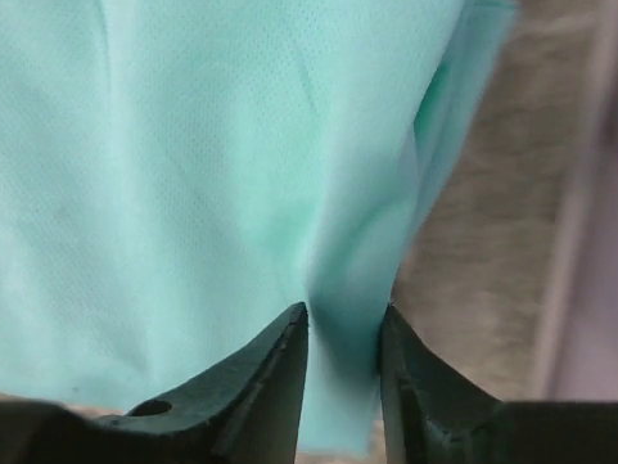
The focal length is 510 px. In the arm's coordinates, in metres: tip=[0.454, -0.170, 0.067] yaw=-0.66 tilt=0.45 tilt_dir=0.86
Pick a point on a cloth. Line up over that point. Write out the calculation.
Cloth: at (197, 140)
Where the gripper would land: (341, 315)
Gap right in the picture ≈ -0.040 m
Gap up in the picture ≈ 0.049 m
Picture right, in the arm's axes = (cos(yaw), sin(yaw)) = (cos(-0.66), sin(-0.66)) = (0.790, -0.613)
Picture up, in the arm's axes = (-sin(yaw), cos(yaw)) = (0.613, 0.790)
Move = gap right · picture right + gap up · picture up = -0.040 · (0.790, -0.613) + 0.049 · (0.613, 0.790) = (-0.002, 0.063) m
Target = tip + move = (0.454, -0.170) + (-0.002, 0.063) = (0.452, -0.107) m
Length of the move = √((-0.002)² + 0.063²) = 0.063 m
Lined up already (within 0.02 m)? 0.063 ≥ 0.02, so no
